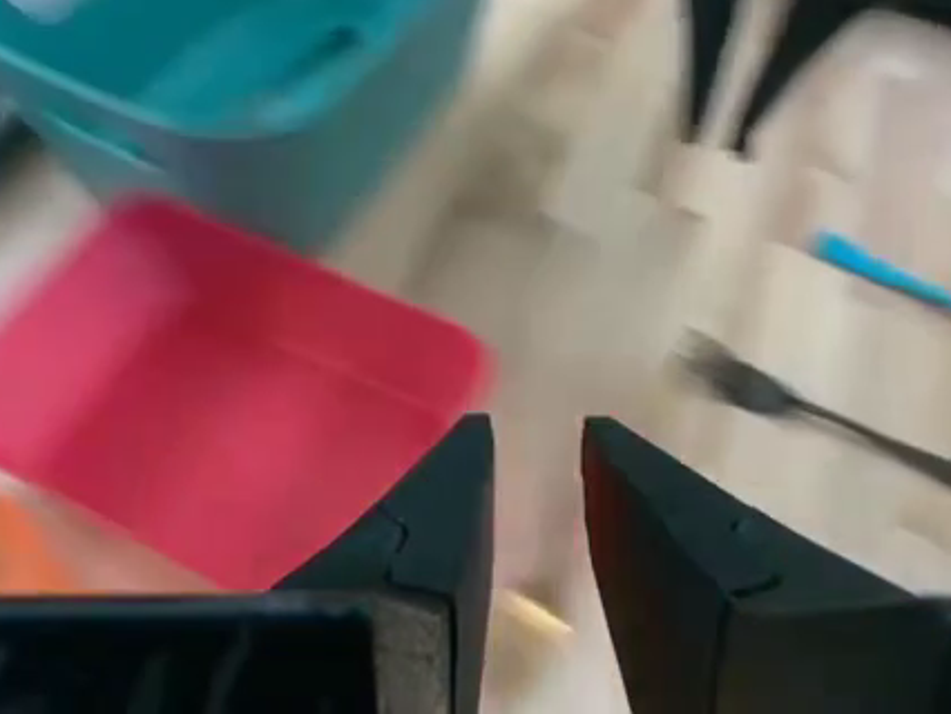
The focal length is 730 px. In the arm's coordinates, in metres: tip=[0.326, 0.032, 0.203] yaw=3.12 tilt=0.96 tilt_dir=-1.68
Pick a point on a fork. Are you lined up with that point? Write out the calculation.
Fork: at (746, 389)
Spot straight below the gripper: (431, 672)
Error right in the picture ≈ 0.153 m
Error up in the picture ≈ 0.131 m
Picture right, in the arm's axes = (cos(yaw), sin(yaw)) = (cos(3.12), sin(3.12)) = (-1.000, 0.022)
Picture up, in the arm's axes = (-sin(yaw), cos(yaw)) = (-0.022, -1.000)
Move = error right × picture right + error up × picture up = 0.153 × (-1.000, 0.022) + 0.131 × (-0.022, -1.000) = (-0.156, -0.128) m
Target = tip + move = (0.326, 0.032) + (-0.156, -0.128) = (0.170, -0.096) m
Length of the move = √((-0.156)² + (-0.128)²) = 0.202 m
Lined up (within 0.02 m)? 0.202 ≥ 0.02, so no
